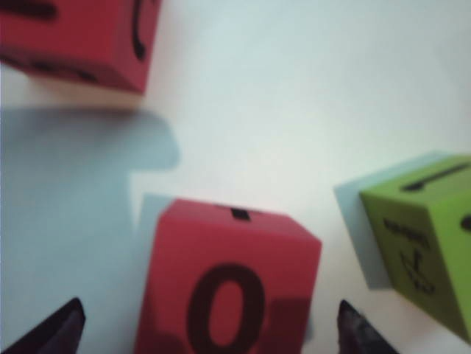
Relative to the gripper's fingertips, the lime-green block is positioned 6.7 cm to the right, 1.7 cm up and 2.7 cm forward.
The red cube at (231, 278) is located 1.1 cm from the end effector's fingertips.
